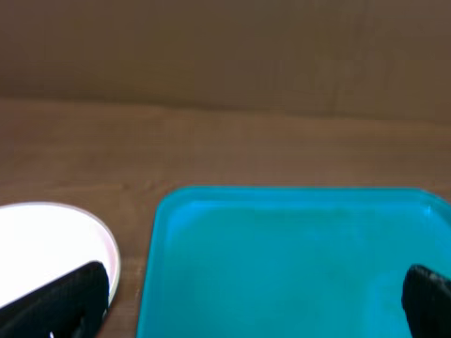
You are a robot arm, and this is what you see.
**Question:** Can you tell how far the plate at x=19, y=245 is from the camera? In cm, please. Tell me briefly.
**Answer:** Looks like 30.3 cm.

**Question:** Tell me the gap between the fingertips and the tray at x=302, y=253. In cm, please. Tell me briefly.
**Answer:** That's about 27.1 cm.

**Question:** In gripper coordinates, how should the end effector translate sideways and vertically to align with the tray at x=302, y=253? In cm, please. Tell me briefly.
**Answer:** Go 5.3 cm right and 17.1 cm down.

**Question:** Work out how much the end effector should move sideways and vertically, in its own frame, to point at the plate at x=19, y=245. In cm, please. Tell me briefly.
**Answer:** Shift 23.7 cm left and 13.0 cm down.

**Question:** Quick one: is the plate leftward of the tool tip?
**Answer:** Yes

